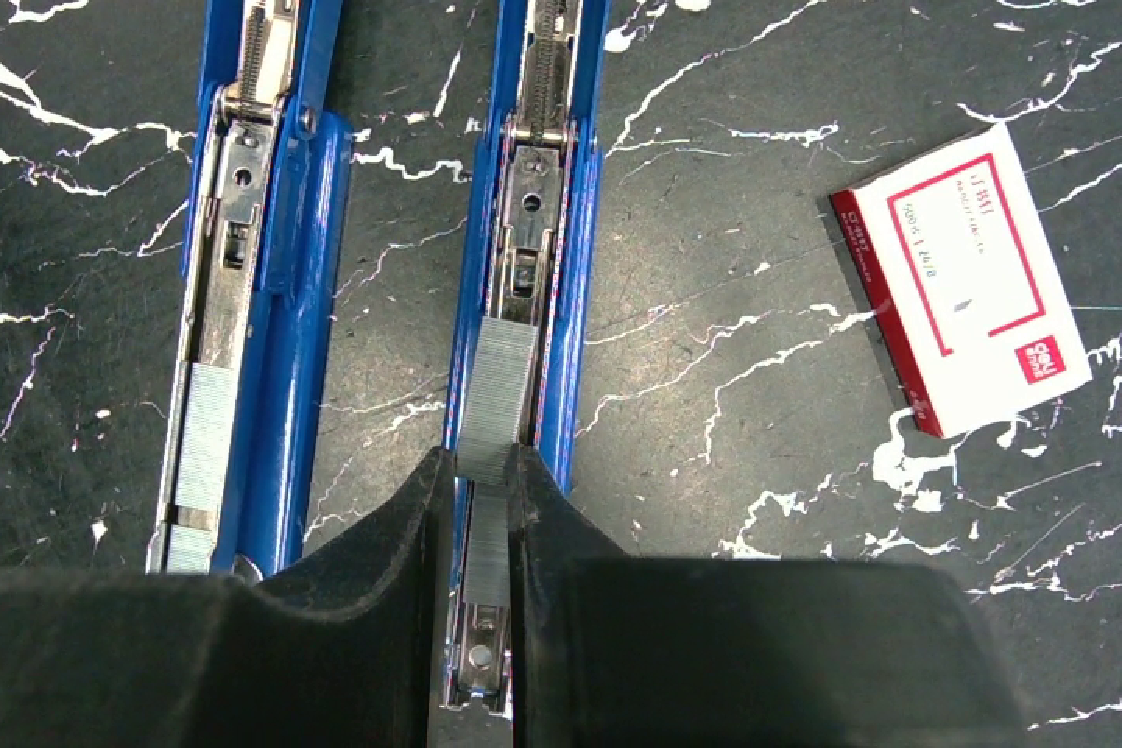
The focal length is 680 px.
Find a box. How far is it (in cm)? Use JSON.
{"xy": [940, 218], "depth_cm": 16.2}
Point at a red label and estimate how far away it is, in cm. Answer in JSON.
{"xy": [1041, 357], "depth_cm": 16.6}
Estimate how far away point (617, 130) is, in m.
0.17
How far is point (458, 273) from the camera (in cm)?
18.0
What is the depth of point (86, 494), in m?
0.19
